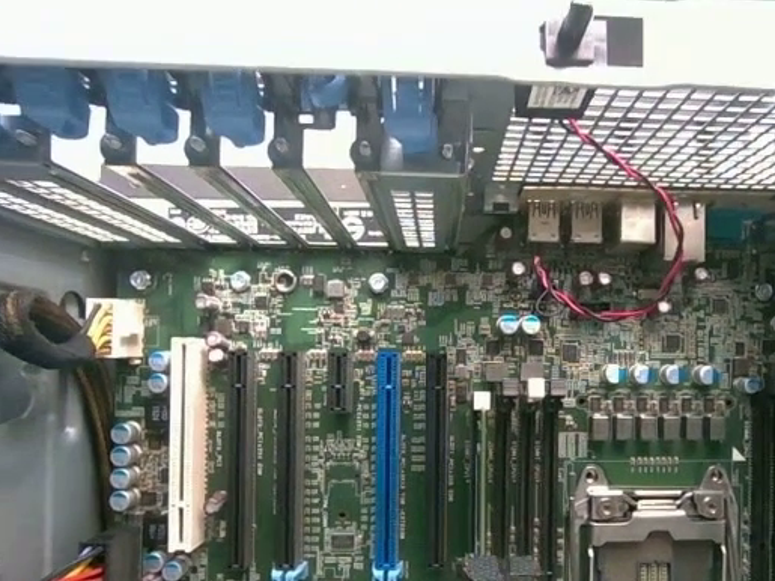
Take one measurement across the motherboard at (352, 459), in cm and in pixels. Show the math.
Real span ≈ 27.5 cm
Edge pixels: (117, 477), (751, 431)
Apparent span = √((751 − 117)² + (477 − 431)²) = 636 px
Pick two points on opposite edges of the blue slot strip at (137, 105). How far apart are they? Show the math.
Real span ≈ 1.4 cm
Edge pixels: (110, 113), (171, 97)
Apparent span = √((171 − 110)² + (113 − 97)²) = 63 px
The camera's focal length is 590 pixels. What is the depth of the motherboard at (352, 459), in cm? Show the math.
Distance from the camera = focal length × real span ÷ apparent span = 590 × 27.5 ÷ 636 = 25.5 cm
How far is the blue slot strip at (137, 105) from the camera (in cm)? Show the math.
Distance from the camera = focal length × real span ÷ apparent span = 590 × 1.4 ÷ 63 = 13.1 cm
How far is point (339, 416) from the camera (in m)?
0.257
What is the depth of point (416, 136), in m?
0.142
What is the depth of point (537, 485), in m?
0.259
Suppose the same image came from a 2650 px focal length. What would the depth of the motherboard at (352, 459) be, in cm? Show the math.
Distance from the camera = focal length × real span ÷ apparent span = 2650 × 27.5 ÷ 636 = 114.6 cm
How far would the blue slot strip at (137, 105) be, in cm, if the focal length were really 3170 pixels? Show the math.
Distance from the camera = focal length × real span ÷ apparent span = 3170 × 1.4 ÷ 63 = 70.4 cm
